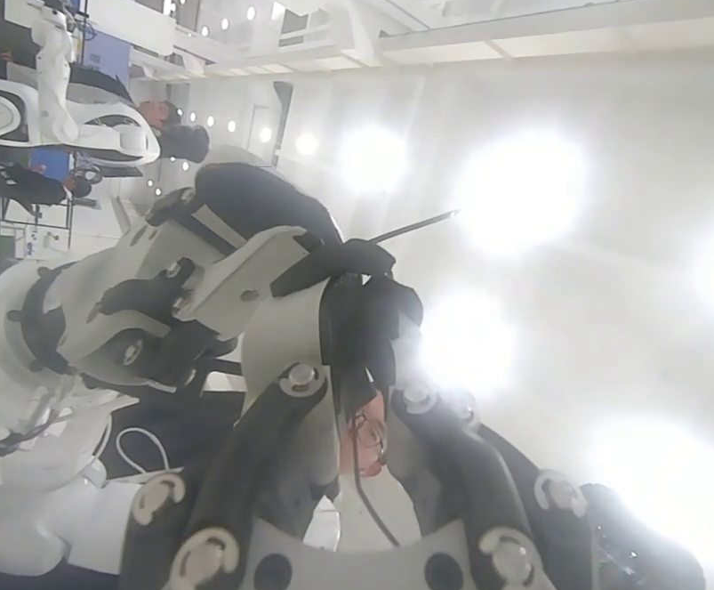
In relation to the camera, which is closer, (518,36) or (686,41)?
(686,41)

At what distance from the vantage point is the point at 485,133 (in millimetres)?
4416

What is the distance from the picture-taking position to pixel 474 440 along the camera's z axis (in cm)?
7.8

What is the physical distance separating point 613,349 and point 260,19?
6861mm

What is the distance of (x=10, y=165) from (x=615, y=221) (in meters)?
5.433

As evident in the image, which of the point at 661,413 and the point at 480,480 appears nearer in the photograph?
the point at 480,480

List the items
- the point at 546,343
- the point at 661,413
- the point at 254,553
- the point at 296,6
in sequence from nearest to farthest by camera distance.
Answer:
the point at 254,553
the point at 661,413
the point at 546,343
the point at 296,6

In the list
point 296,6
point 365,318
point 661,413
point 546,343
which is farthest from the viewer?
point 296,6

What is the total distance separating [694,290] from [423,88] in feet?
12.406

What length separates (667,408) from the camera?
316.1cm

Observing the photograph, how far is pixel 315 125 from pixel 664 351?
5.630 metres

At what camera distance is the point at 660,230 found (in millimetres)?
3255

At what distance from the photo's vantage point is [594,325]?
355.8 centimetres

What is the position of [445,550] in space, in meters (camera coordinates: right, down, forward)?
(0.015, 0.042, 0.065)

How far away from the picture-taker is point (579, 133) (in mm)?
3756

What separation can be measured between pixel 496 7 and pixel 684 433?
4575mm

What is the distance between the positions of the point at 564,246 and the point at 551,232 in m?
0.194

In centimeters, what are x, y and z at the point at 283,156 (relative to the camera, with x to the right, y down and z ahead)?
(-122.9, -234.5, 669.9)

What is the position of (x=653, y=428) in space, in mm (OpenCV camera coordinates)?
(2471, 1107, 3227)

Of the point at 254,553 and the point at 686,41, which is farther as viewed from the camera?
the point at 686,41

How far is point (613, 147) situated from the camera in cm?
355.1

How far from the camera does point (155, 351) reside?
14.9cm

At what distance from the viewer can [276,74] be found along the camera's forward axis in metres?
6.685
